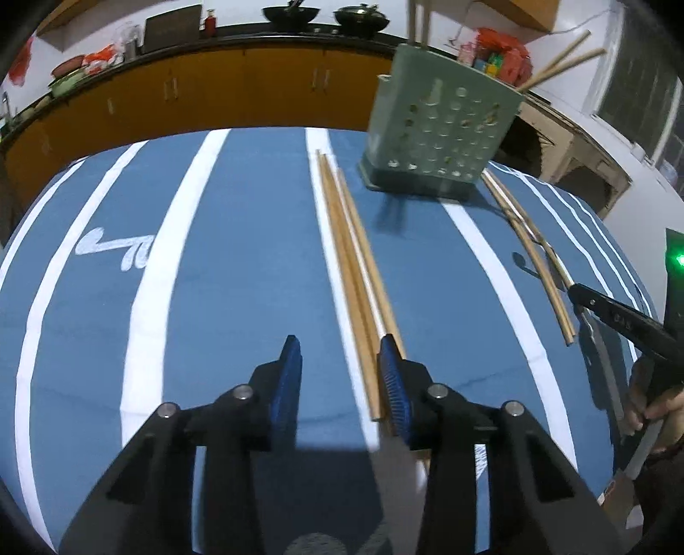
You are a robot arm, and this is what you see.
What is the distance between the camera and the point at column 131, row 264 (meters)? 0.146 m.
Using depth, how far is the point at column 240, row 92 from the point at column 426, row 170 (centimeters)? 123.1 cm.
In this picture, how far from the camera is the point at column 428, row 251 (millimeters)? 200 mm.
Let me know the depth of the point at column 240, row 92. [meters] 0.973 m.
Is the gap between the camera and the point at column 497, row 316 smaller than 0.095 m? No.
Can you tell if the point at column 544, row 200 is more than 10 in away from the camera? Yes.
